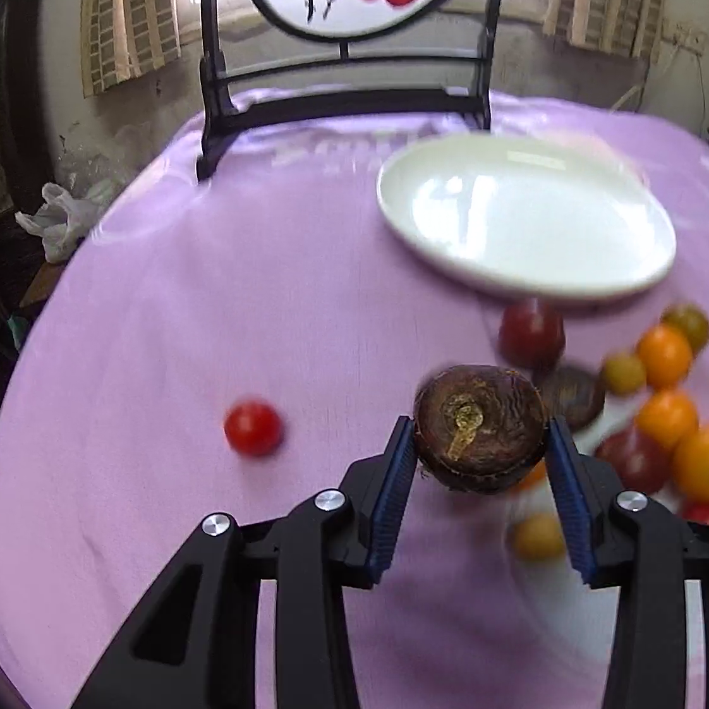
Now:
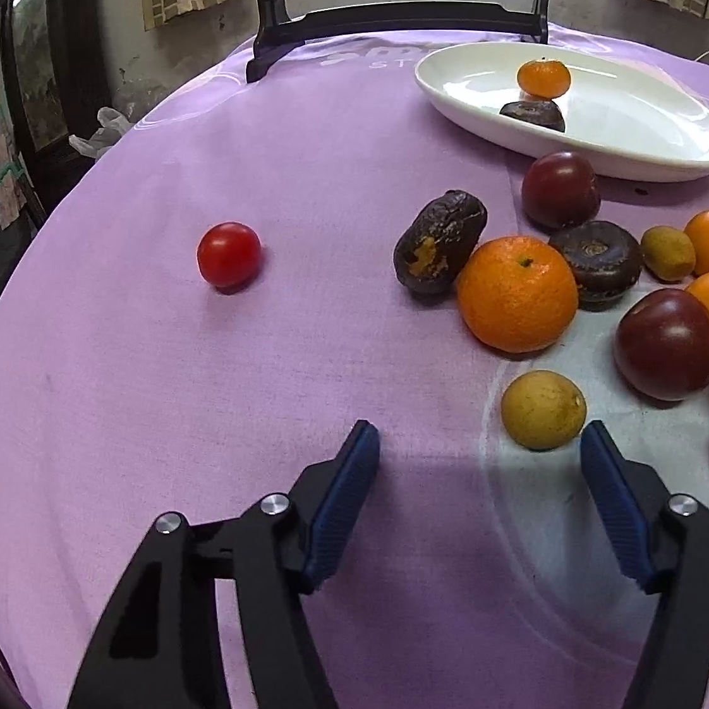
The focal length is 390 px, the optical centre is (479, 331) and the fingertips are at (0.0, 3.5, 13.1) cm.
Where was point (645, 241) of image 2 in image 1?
[605, 371]
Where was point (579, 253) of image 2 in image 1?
[556, 397]
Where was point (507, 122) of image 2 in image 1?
[475, 267]
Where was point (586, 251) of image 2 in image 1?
[561, 394]
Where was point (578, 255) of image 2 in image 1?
[555, 402]
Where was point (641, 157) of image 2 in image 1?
[595, 286]
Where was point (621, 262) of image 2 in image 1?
[589, 401]
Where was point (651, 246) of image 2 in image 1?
[611, 376]
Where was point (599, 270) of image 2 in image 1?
[573, 410]
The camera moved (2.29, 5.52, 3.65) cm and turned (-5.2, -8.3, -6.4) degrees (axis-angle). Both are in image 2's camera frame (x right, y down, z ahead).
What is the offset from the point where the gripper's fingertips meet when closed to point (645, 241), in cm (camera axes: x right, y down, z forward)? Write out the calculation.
In image 1: (605, 371)
Lens distortion: too large to triangulate
Depth ≈ 17.0 cm
Right of the camera ≈ 7.9 cm
Down from the camera ≈ -4.3 cm
From the fingertips = (right, down, depth) - fingertips = (7.9, -4.3, 17.0) - (0.0, 3.5, 13.1) = (7.9, -7.8, 3.9) cm
If I closed now, would that point be between the fingertips? no
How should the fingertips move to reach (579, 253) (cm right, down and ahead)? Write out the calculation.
In image 1: (556, 397)
Lens distortion: small
With the camera's turn undone = (556, 397) rotated by (5.2, 8.3, 6.4) degrees = (609, 374)
Shift in y = 374 - 253 = 121 px
Pixels from centre = 374 - 331 = 43 px
Depth = (focal length * move down - pixels from centre * move ahead) / shift = (390 * 5.52 - 43 * 3.65) / 121 = (2152.8 - 156.95) / 121 = 1995.85 / 121 = 16.5 cm
Right of the camera ≈ 4.4 cm
Down from the camera ≈ -3.4 cm
From the fingertips = (right, down, depth) - fingertips = (4.4, -3.4, 16.5) - (0.0, 3.5, 13.1) = (4.4, -6.9, 3.4) cm
If I closed now, would that point be between the fingertips? no
